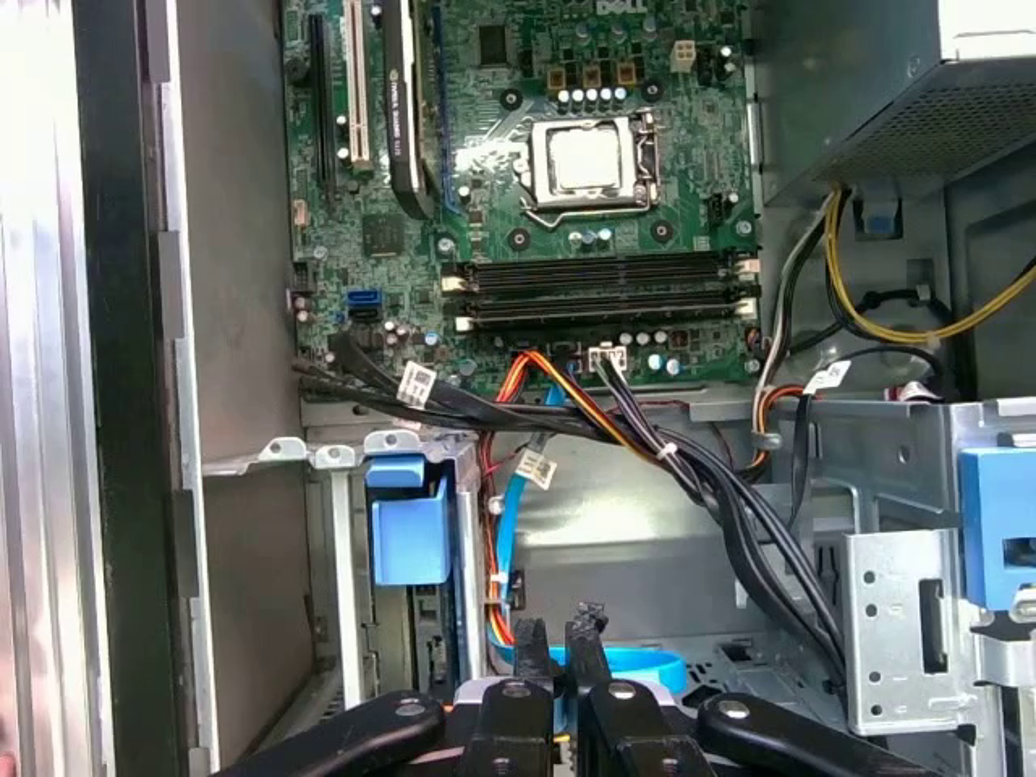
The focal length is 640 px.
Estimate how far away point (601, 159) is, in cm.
33.3
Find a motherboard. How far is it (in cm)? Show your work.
Pixel: (520, 174)
Edges: (292, 196), (751, 196)
Apparent size = 751 - 292 = 459 px
Actual size ≈ 24.3 cm
Depth = focal length · actual size / apparent size = 640 · 24.3 / 459 = 33.9 cm
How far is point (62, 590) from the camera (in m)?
0.356
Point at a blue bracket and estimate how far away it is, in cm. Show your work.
Pixel: (997, 476)
Edges: (997, 449), (997, 611)
Apparent size = 611 - 449 = 162 px
Actual size ≈ 4.6 cm
Depth = focal length · actual size / apparent size = 640 · 4.6 / 162 = 18.2 cm
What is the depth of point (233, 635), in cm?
24.6
